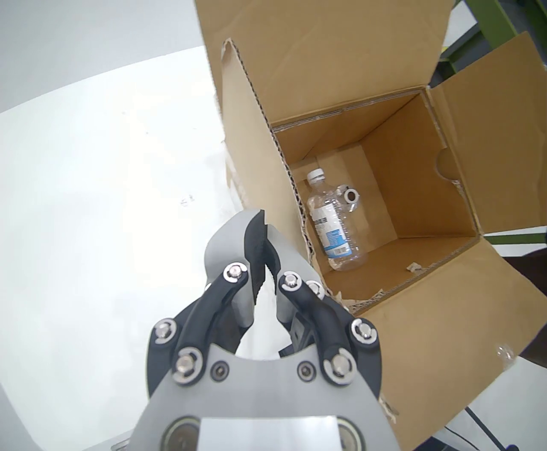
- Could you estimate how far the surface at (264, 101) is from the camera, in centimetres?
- 20.8 centimeters.
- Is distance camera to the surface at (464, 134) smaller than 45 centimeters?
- Yes.
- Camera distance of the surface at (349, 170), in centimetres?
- 41.9 centimeters.
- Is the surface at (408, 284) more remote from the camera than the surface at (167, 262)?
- No.
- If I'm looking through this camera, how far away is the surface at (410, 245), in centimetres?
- 35.7 centimeters.
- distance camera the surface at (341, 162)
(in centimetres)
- 41.6 centimeters.
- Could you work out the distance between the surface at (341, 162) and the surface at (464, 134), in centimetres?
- 19.6 centimeters.
